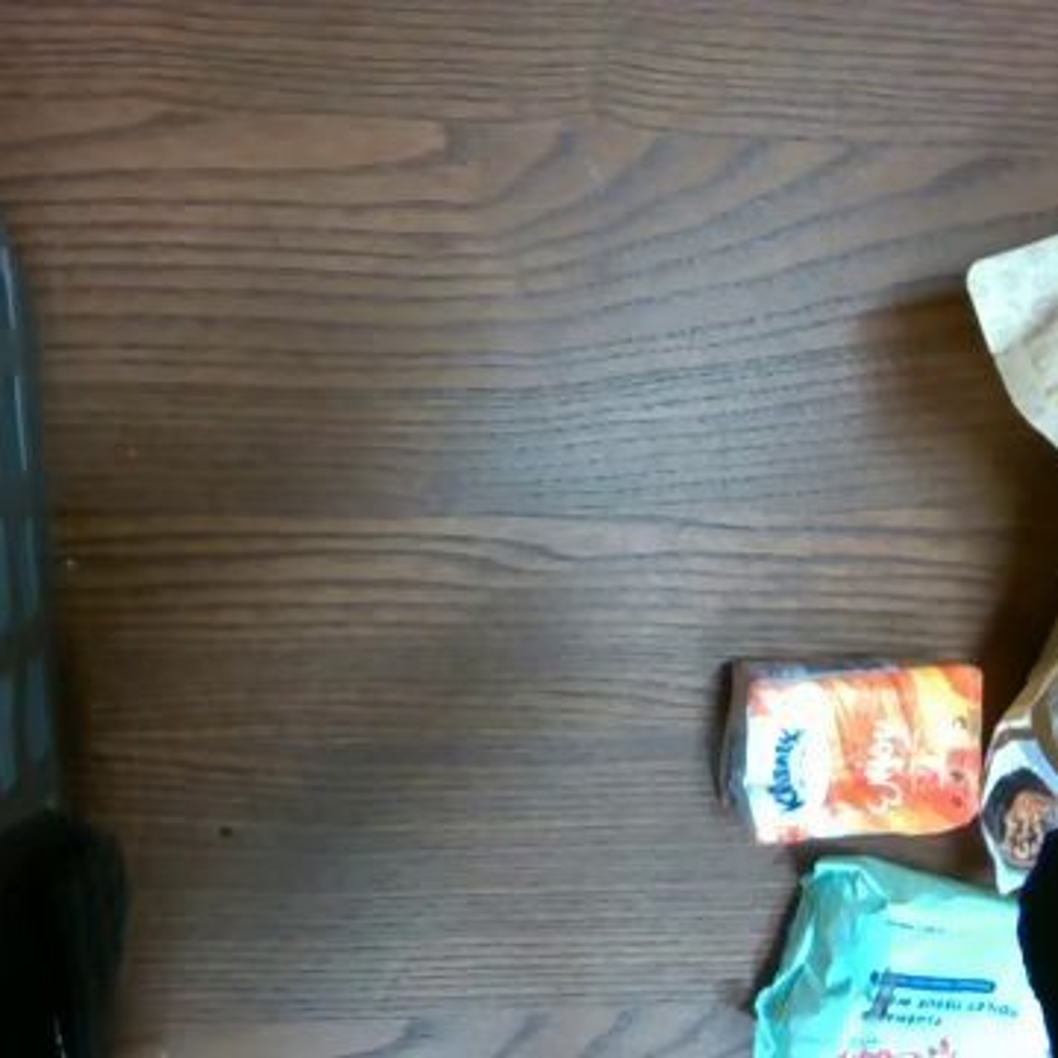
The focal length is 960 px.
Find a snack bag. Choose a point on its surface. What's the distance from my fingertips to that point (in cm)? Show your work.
Where the fingertips would meet: pixel (555, 869), depth ≈ 9.5 cm
Snack bag: pixel (850, 733), depth ≈ 29.0 cm
Ahead = object depth - fingertip depth = 29.0 - 9.5 = 19.5 cm
Right of the fingertips ≈ 8.8 cm
Down from the fingertips ≈ 2.7 cm
Total distance = sqrt(ahead^2 + right^2 + down^2) = sqrt(19.5^2 + 8.8^2 + 2.7^2) = 21.6 cm
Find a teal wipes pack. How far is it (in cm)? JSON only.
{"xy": [897, 985], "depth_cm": 29.4}
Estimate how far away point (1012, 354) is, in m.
0.262
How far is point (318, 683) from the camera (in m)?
0.299
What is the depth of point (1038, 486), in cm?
32.1
